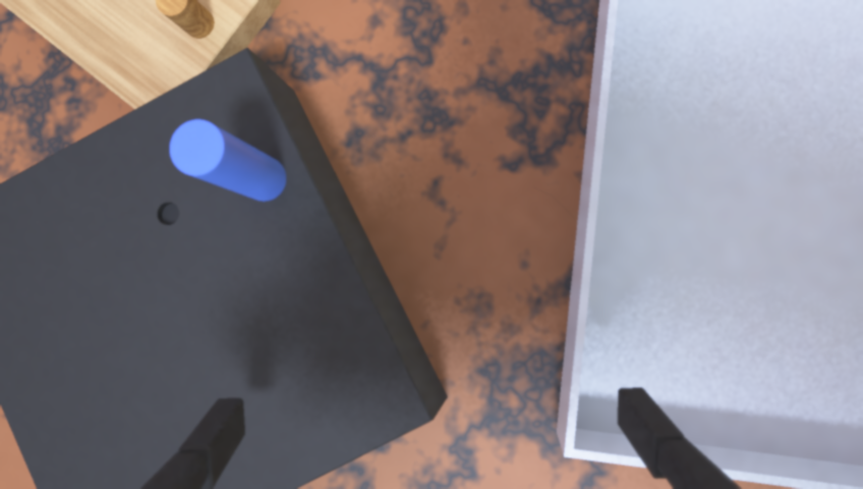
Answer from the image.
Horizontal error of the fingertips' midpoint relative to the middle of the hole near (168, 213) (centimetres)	8.7cm
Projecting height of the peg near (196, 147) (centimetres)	4.3cm
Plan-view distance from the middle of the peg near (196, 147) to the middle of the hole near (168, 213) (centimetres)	2.8cm
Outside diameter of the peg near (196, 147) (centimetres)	1.2cm
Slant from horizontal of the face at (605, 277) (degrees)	0 deg
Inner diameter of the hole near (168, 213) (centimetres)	0.6cm
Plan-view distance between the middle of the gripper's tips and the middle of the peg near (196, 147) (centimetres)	7.3cm
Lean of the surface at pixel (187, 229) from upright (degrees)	90 deg
